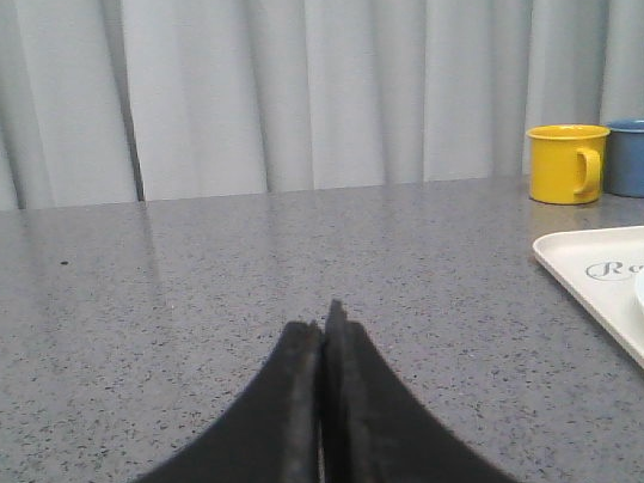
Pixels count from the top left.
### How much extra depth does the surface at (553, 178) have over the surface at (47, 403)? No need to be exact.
26 cm.

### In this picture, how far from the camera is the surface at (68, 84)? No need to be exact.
67 cm.

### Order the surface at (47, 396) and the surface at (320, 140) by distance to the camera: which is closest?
The surface at (47, 396).

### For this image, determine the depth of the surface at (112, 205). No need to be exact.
72 cm.

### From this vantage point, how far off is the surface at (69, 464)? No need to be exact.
26 cm.

